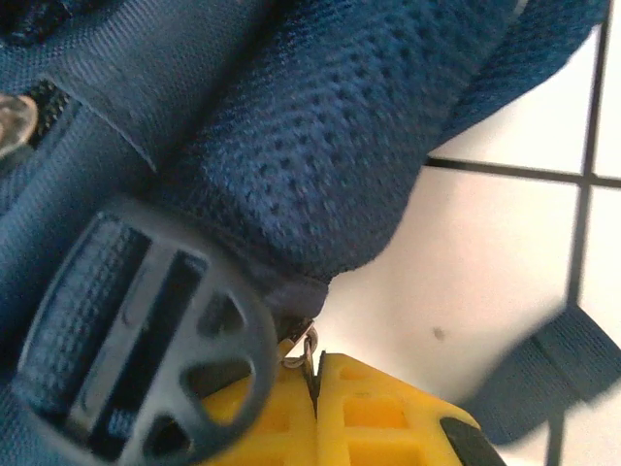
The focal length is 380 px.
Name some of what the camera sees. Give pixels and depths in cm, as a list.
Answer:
- round black buckle (136, 339): 5.0 cm

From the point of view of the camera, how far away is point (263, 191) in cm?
6.6

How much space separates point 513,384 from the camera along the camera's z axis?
116 mm

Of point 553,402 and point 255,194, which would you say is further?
point 553,402

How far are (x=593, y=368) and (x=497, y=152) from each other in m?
0.073

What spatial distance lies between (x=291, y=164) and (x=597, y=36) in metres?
0.132

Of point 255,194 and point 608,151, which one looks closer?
point 255,194

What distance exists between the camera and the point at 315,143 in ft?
0.227

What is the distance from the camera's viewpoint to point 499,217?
5.02 inches

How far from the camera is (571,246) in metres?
0.120

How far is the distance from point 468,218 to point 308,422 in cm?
9.4

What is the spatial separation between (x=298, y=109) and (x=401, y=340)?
8.8cm

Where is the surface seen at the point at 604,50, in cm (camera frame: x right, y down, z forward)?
(10.0, -6.3, 12.9)

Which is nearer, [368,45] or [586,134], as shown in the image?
[368,45]

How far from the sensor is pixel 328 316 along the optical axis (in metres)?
0.135

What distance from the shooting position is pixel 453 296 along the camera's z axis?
4.97 inches

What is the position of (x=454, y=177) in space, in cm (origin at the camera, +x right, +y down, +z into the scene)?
(5.0, -2.1, 13.4)

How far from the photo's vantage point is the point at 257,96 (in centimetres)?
7.3
